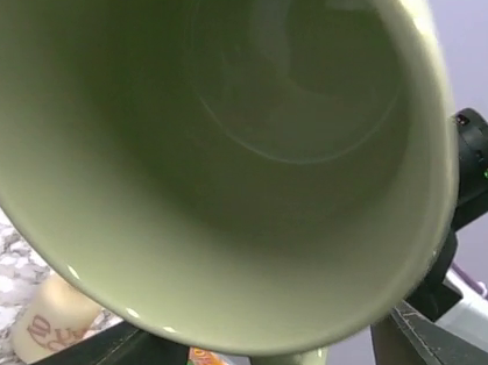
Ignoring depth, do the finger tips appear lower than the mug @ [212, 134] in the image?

Yes

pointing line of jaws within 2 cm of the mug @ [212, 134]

No

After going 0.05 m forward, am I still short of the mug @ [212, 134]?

No

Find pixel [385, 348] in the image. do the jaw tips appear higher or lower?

Higher

